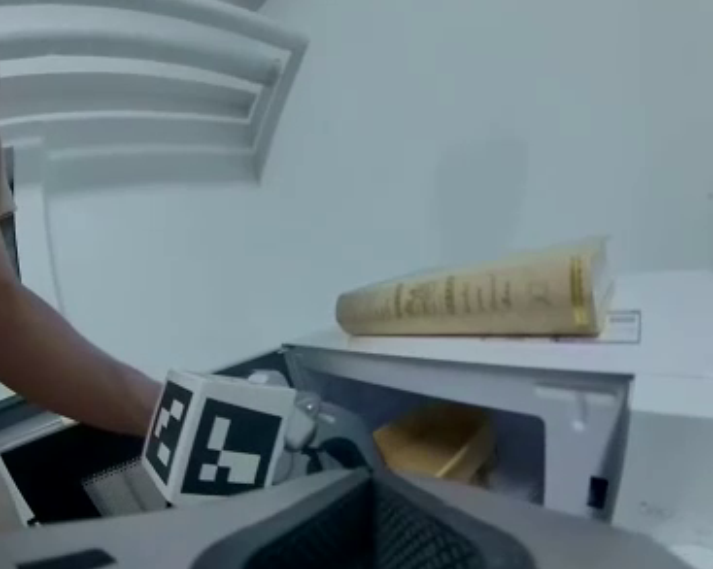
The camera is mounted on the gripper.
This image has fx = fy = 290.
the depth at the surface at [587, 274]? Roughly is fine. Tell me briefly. The distance from the camera to the surface at [587, 274] is 12 centimetres.
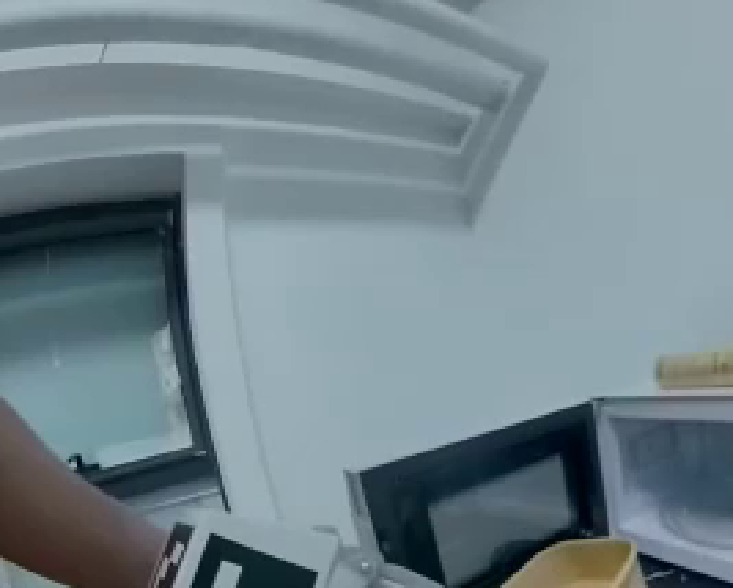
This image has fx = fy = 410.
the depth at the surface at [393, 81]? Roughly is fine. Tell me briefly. The distance from the camera to the surface at [393, 81] is 156 centimetres.
